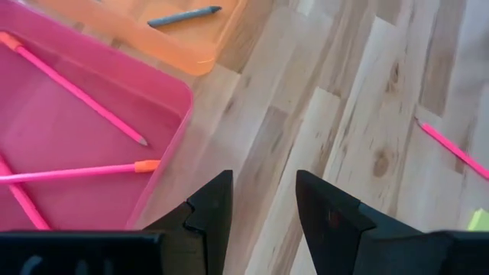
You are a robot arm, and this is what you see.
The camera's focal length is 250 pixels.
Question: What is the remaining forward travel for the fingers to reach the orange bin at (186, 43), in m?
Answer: The orange bin at (186, 43): 0.205 metres.

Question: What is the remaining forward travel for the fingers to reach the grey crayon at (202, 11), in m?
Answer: The grey crayon at (202, 11): 0.227 metres.

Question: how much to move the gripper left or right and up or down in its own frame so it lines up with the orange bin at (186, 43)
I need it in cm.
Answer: It's 8.0 centimetres left and 6.3 centimetres up.

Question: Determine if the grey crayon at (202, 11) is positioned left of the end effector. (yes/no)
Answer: yes

